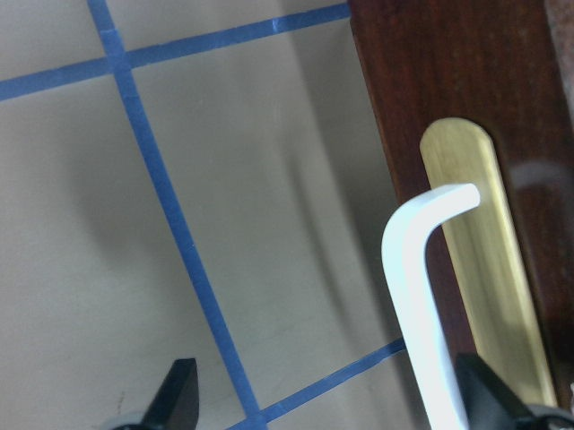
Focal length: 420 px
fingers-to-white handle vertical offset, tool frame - 5.7 cm up.
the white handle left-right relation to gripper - Right.
